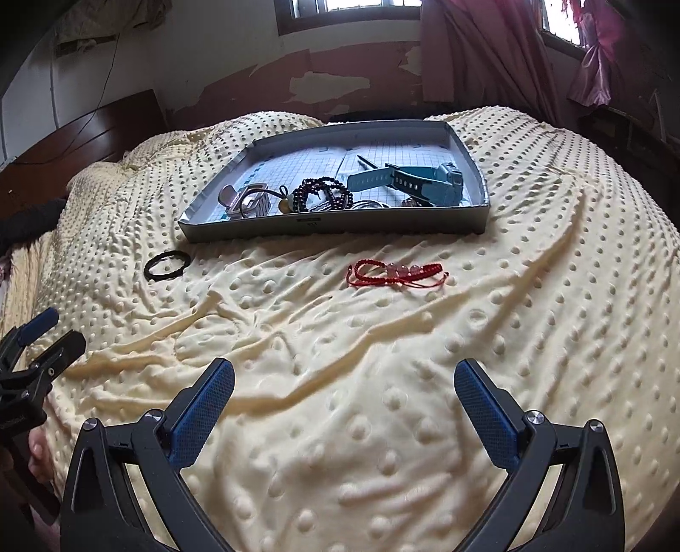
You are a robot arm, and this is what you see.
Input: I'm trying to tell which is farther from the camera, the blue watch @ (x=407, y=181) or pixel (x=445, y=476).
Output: The blue watch @ (x=407, y=181)
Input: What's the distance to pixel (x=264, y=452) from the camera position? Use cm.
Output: ~10.1 centimeters
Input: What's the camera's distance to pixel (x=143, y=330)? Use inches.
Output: ~6.8 inches
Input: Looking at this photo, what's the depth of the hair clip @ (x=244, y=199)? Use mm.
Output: ~270 millimeters
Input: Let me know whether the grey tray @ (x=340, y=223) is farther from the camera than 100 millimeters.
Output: Yes
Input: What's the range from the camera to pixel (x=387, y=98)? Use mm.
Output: ~929 millimeters
